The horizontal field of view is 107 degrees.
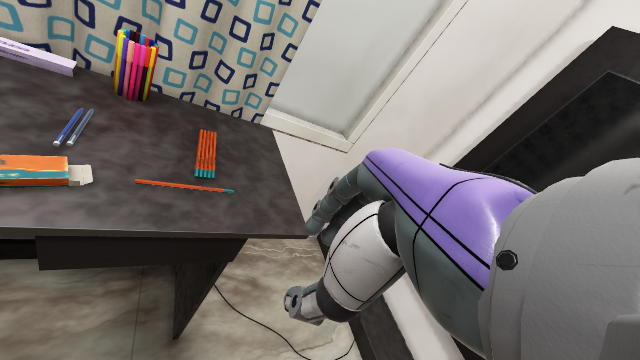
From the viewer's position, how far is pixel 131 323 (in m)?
0.859

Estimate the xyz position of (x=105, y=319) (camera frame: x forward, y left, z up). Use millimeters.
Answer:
(830, 743, -483)

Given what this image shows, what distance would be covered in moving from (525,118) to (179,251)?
1348 mm

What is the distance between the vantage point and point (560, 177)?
86.2cm

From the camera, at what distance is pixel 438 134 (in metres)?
1.304

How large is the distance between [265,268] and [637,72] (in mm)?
1681

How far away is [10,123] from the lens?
0.381m

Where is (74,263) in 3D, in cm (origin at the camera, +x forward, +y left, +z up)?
(40.6, 41.6, -14.2)

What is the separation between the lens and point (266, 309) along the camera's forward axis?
3.779ft

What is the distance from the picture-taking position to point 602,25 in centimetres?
93.6

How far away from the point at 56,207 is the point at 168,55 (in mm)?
430

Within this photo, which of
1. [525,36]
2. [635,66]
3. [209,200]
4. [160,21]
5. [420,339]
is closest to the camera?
[209,200]

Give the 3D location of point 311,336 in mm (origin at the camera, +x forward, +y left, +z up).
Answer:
(1179, 42, -770)

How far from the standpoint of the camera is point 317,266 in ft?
4.957

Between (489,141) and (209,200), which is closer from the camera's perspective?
(209,200)

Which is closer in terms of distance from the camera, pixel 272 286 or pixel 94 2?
pixel 94 2

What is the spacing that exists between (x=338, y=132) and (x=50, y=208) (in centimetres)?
94.5

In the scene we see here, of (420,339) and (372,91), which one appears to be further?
(420,339)

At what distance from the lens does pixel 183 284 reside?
35.20 inches

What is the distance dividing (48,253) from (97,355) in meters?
0.659

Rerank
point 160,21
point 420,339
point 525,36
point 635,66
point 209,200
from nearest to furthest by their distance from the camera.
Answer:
point 209,200
point 160,21
point 635,66
point 525,36
point 420,339

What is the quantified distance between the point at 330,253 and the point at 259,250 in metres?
1.359

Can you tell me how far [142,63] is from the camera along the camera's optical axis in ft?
1.705
